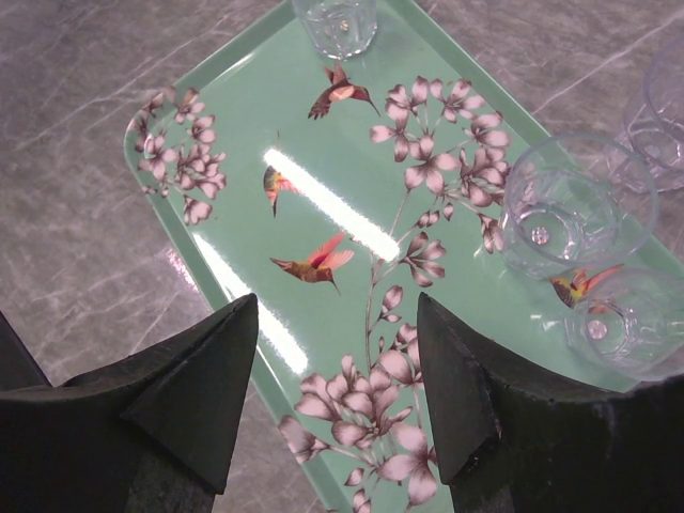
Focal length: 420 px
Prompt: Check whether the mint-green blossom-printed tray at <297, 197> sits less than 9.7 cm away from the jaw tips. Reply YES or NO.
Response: NO

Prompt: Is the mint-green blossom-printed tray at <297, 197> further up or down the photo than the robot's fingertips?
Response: up

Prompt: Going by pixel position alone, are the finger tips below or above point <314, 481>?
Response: above

